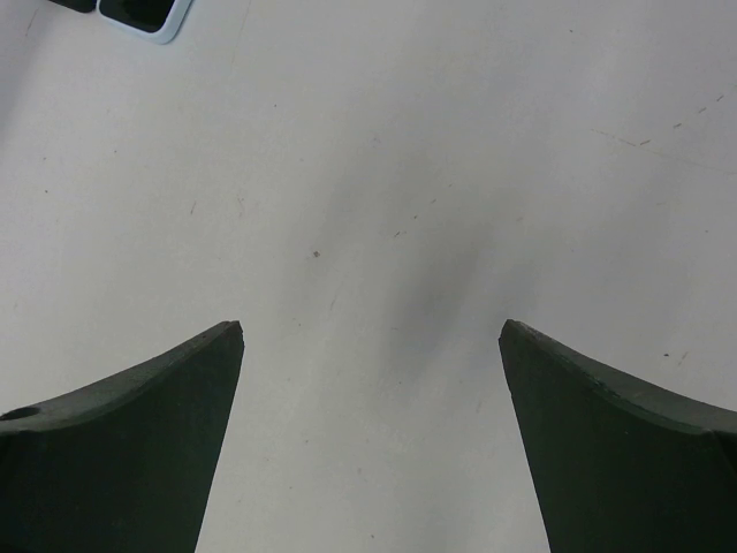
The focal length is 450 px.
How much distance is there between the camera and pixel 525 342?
12.7 cm

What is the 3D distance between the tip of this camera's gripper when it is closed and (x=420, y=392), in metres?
0.15

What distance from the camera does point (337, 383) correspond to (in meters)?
0.30

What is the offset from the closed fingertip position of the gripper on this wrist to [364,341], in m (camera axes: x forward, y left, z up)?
(0.148, 0.005, -0.024)

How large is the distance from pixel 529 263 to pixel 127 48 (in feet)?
1.16

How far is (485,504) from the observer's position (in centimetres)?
27.1

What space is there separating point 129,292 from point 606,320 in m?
0.33

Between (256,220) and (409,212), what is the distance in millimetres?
111

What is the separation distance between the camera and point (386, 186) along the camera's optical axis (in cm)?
30.2

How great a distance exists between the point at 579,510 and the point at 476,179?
22.6 centimetres

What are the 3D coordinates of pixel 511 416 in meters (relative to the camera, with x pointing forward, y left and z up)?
(0.272, -0.084, -0.083)

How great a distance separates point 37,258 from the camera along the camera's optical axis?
36.7 cm

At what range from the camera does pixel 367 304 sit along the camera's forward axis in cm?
29.9

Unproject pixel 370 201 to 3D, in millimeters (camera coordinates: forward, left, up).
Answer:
(303, 2, 53)

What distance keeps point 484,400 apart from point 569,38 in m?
0.23

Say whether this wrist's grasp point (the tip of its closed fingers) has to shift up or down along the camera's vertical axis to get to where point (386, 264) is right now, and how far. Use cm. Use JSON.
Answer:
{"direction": "up", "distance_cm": 2.7}

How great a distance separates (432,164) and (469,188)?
29 mm

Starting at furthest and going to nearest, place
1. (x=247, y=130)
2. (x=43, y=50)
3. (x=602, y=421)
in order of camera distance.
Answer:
1. (x=43, y=50)
2. (x=247, y=130)
3. (x=602, y=421)

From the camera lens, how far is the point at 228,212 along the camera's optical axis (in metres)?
0.33

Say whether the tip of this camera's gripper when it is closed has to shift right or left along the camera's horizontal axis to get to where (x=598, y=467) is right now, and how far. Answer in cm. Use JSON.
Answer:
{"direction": "right", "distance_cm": 4.4}

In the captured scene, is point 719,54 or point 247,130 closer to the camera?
point 719,54

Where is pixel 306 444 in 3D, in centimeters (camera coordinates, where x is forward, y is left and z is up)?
(30.1, 4.5, -11.0)

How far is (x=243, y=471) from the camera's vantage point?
0.31 meters

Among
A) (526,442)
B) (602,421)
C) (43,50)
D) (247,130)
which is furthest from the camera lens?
(43,50)

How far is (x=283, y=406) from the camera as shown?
1.006 feet

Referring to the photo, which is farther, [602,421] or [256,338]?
[256,338]

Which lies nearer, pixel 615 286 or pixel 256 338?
pixel 615 286
